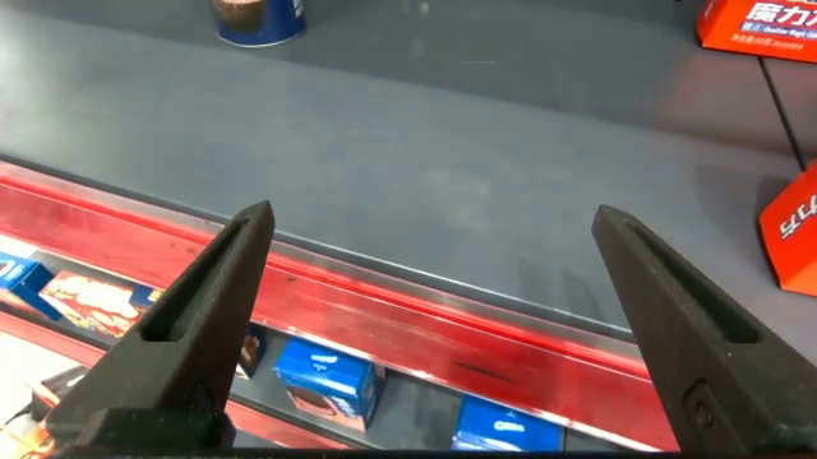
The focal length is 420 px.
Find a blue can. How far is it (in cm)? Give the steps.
Position in the image: (259, 23)
Edge pixels: (217, 23), (304, 23)
Span in pixels = 304 - 217 = 87 px
Actual span ~ 5.6 cm
Depth = focal length * actual span / span in pixels = 420 * 5.6 / 87 = 27.0 cm
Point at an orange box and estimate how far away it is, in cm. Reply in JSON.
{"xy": [744, 26], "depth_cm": 27.4}
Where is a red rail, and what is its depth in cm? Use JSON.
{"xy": [582, 386], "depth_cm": 16.0}
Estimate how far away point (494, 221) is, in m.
0.183
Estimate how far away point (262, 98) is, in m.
0.241
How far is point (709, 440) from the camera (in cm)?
7.6
